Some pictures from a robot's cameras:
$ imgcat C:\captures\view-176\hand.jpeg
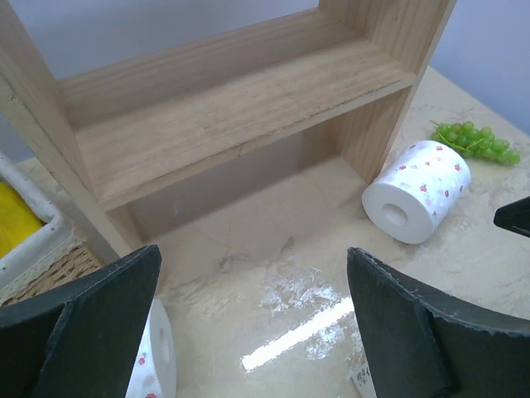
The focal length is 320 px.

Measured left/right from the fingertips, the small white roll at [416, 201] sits 20 centimeters right.
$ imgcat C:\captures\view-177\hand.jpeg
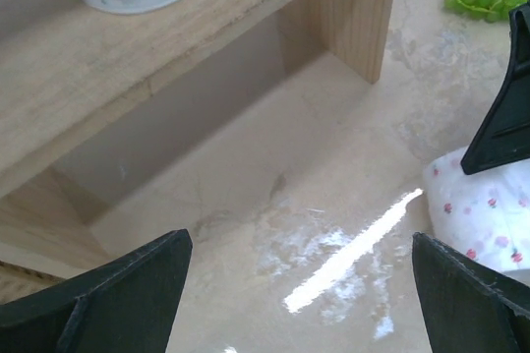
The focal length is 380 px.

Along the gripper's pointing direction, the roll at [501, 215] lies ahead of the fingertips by 11 centimeters.
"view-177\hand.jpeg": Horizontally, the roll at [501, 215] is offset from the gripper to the right.
